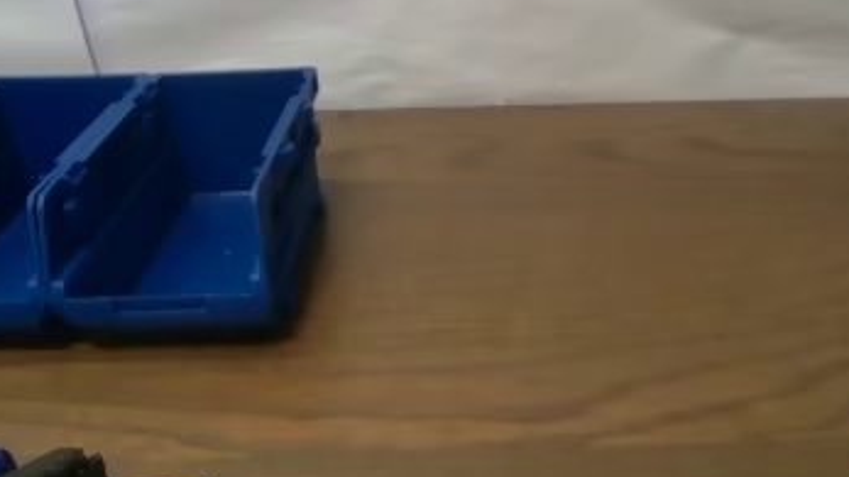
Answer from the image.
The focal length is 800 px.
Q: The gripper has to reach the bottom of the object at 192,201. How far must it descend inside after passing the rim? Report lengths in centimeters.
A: 7.9 centimetres
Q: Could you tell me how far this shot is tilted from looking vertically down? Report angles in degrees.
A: 57 degrees
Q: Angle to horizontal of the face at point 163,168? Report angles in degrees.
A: 89 degrees
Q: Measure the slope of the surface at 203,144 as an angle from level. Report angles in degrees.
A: 87 degrees
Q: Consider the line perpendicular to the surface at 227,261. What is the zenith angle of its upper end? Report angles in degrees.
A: 2 degrees
